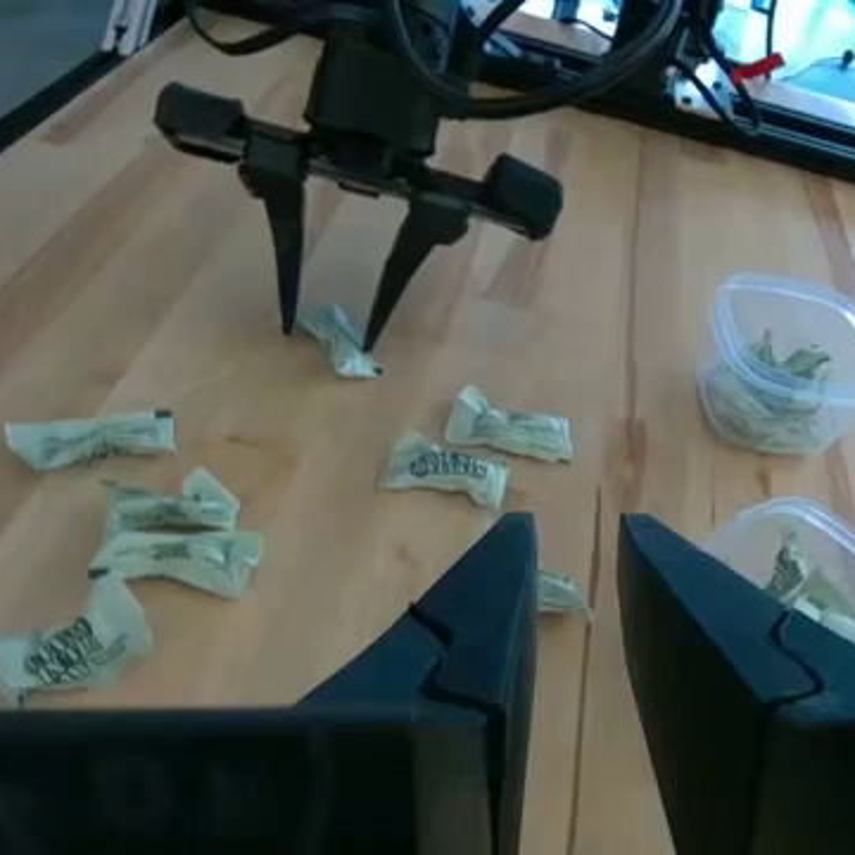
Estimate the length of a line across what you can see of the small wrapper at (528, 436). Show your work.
True size ~ 5.9 cm
Edge pixels: (451, 411), (571, 451)
Size in the image = sqrt((571 - 451)**2 + (451 - 411)**2) = 126 px
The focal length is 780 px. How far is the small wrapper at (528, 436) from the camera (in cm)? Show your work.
Distance = focal length * true size / size in the image = 780 * 5.9 / 126 = 36.5 cm
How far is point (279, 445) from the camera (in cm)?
33.7
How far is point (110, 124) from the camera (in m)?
0.477
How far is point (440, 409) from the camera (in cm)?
37.2
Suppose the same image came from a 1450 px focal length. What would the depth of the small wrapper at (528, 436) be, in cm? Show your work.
Distance = focal length * true size / size in the image = 1450 * 5.9 / 126 = 67.9 cm
